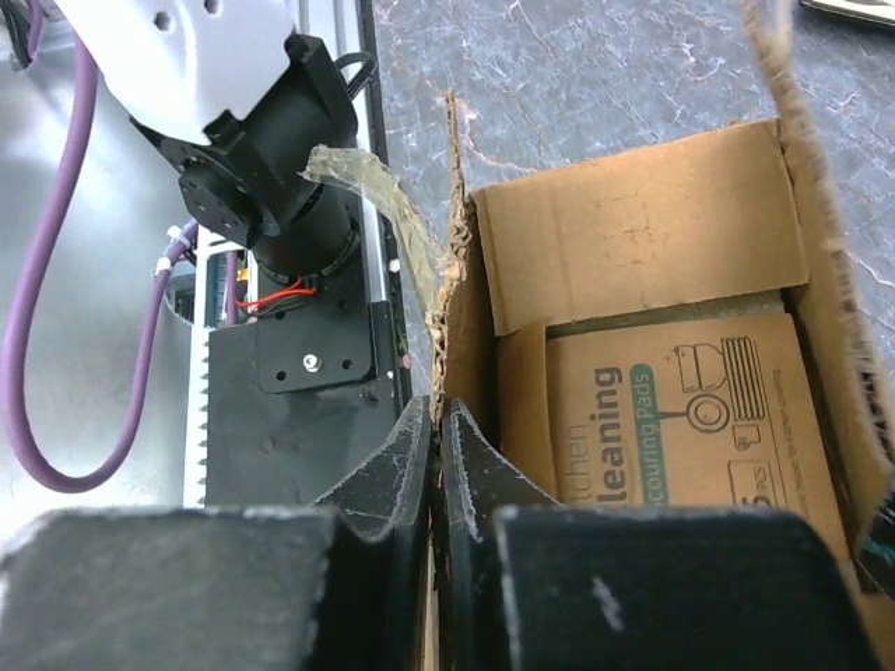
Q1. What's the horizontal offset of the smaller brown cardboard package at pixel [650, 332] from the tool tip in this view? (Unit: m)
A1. Something like 0.068 m right.

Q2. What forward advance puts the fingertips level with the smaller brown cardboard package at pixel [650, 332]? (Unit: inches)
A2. Roughly 1.3 in ahead of the tips.

